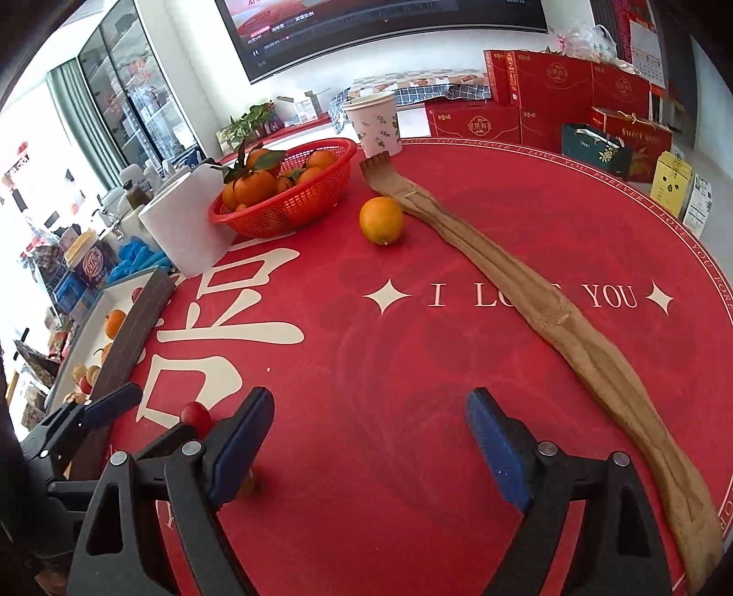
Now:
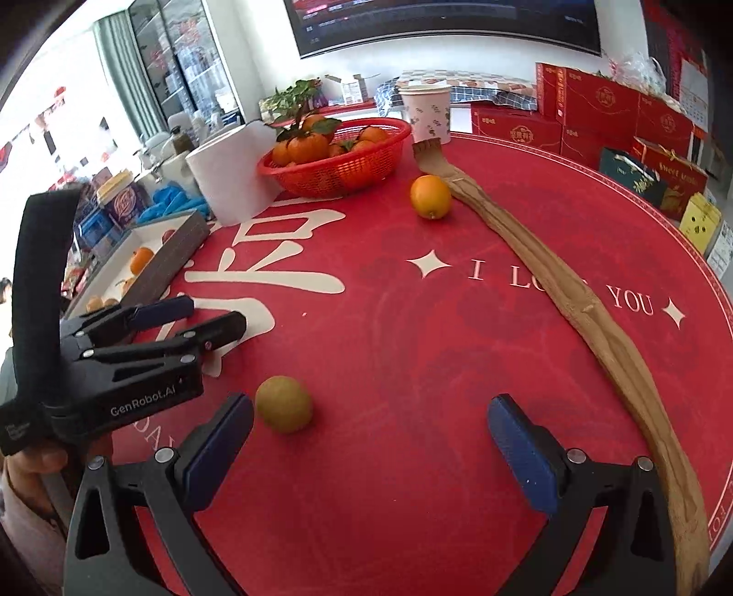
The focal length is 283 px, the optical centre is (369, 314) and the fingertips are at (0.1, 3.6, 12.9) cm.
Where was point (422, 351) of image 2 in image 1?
[388, 398]
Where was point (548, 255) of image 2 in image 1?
[513, 264]
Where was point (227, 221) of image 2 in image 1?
[189, 272]
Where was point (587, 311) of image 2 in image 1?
[562, 323]
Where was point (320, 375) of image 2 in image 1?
[289, 435]
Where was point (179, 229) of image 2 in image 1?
[145, 287]
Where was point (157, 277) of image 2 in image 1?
[131, 340]
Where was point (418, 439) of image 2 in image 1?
[393, 491]
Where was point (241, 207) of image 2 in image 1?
[199, 257]
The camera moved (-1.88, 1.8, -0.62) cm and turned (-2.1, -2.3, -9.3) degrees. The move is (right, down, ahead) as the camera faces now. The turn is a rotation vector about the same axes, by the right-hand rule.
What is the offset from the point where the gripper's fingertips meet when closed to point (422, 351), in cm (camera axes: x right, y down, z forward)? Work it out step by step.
Match in image 1: (388, 398)
Lens distortion: small
Corrected for the turn = (388, 398) rotated by (2.1, 2.3, 9.3) degrees = (386, 390)
Shift in y = 390 − 351 = 39 px
Pixels from centre = 390 − 314 = 76 px
Depth = (focal length × move down − pixels from centre × move ahead) ÷ shift = (283 × 1.8 − 76 × (-0.62)) ÷ 39 = (509.4 − (-47.12)) ÷ 39 = 556.52 ÷ 39 = 14.3 cm
Right of the camera = (x − centre x) × depth ÷ focal length = (422 − 369) × 14.3 ÷ 283 = 2.7 cm
Down from the camera = (y − centre y) × depth ÷ focal length = (351 − 314) × 14.3 ÷ 283 = 1.9 cm
Offset = (right, down, depth) − fingertips = (2.7, 1.9, 14.3) − (0.1, 3.6, 12.9) = (2.6, -1.7, 1.4) cm
Between the fingers? no
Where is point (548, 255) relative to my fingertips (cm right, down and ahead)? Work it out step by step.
Match in image 1: (513, 264)
Lens distortion: too large to triangulate
Estimated depth ≈ 15.4 cm
Right of the camera ≈ 11.6 cm
Down from the camera ≈ -3.8 cm
Offset = (right, down, depth) − fingertips = (11.6, -3.8, 15.4) − (0.1, 3.6, 12.9) = (11.5, -7.4, 2.5) cm
Between the fingers? no
